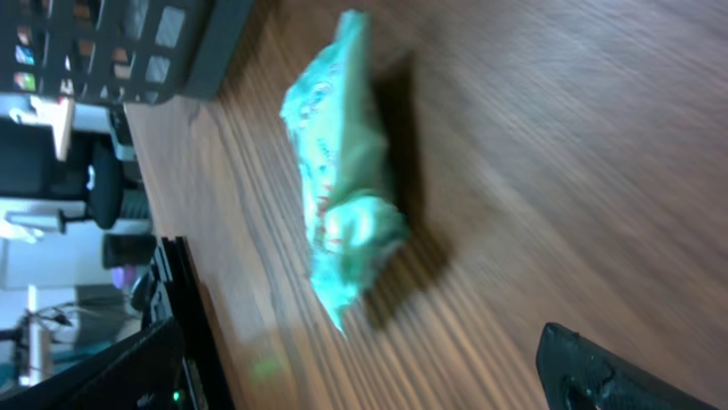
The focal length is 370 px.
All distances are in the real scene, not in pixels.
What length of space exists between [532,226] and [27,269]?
11.296ft

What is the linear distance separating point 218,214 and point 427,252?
0.678 ft

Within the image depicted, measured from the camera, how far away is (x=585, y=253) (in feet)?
0.393

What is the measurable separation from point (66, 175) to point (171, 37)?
95.39 inches

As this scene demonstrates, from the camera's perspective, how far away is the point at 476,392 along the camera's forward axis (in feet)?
0.477

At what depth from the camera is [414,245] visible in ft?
0.549

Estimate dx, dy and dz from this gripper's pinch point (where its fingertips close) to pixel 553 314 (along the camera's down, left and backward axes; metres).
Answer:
(0.003, -0.067, -0.031)

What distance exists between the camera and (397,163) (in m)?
0.175

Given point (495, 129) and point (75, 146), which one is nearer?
point (495, 129)

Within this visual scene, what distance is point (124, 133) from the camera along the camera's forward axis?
201.3 centimetres

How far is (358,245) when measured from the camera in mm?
140

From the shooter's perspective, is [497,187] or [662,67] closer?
[662,67]

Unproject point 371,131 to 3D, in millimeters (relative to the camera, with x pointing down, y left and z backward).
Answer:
(-30, -4, -152)

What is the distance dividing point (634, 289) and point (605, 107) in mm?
57

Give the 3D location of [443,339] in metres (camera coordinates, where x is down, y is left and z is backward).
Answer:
(0.058, -0.035, -0.156)

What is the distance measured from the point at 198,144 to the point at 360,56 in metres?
0.237

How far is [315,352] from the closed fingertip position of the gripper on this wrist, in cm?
13.5

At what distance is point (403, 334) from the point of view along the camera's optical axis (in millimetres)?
171

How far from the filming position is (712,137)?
0.325ft

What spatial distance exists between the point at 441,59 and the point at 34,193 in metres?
2.708

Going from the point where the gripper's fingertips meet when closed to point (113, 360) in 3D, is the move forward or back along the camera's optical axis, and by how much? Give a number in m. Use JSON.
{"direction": "back", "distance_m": 0.025}

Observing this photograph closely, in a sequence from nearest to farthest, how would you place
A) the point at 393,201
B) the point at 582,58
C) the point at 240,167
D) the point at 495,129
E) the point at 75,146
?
the point at 582,58, the point at 495,129, the point at 393,201, the point at 240,167, the point at 75,146

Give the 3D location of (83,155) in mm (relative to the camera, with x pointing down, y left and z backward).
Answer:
(-278, 1599, -2109)

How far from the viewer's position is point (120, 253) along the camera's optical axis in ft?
7.666

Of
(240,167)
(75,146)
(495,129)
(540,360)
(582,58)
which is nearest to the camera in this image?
(540,360)

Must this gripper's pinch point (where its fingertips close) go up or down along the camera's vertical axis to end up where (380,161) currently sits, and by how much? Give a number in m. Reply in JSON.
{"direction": "up", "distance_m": 0.053}

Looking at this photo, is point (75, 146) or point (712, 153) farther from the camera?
point (75, 146)
